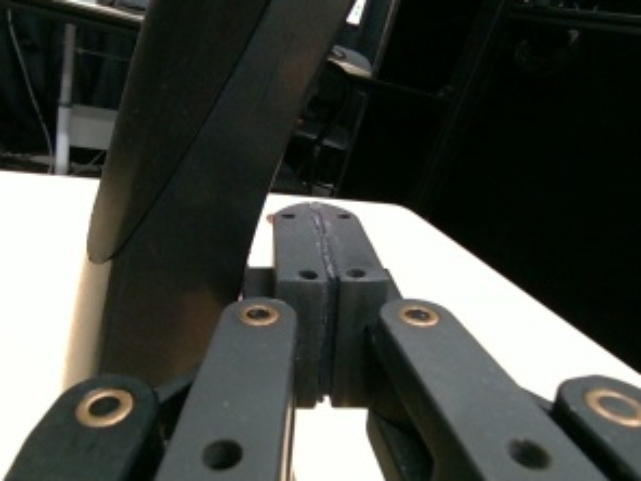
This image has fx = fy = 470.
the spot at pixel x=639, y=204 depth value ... 103.0cm
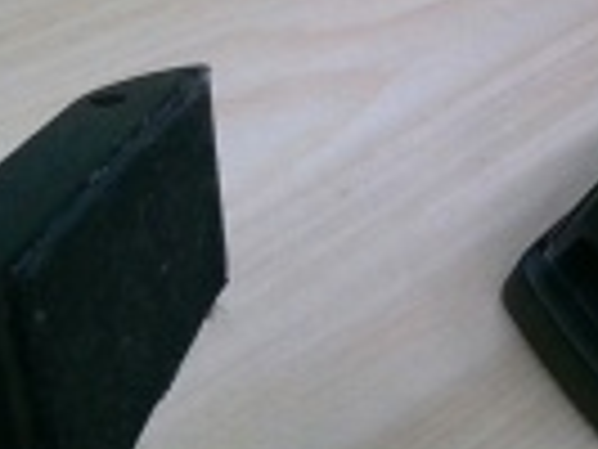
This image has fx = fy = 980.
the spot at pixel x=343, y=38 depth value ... 24.8cm
